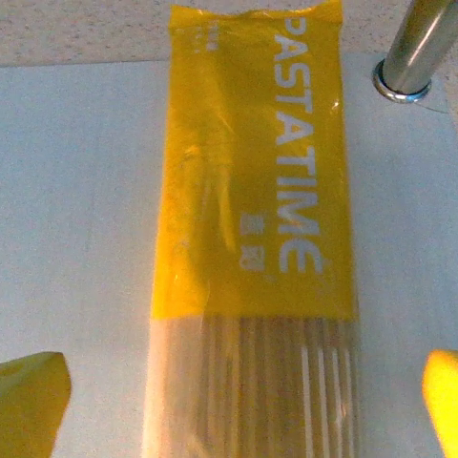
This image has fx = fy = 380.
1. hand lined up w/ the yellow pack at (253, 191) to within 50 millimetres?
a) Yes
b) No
a)
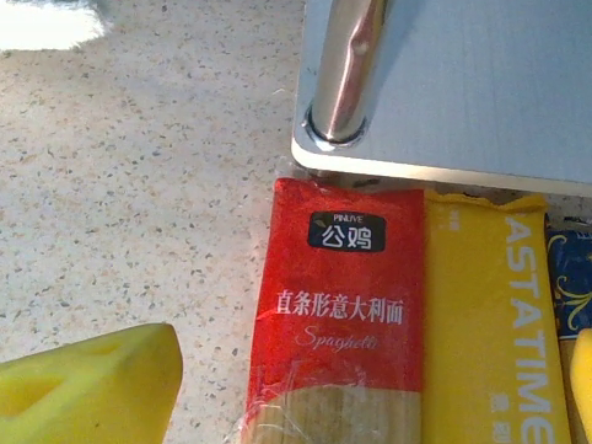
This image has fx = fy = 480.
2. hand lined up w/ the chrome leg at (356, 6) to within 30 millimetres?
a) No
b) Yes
a)
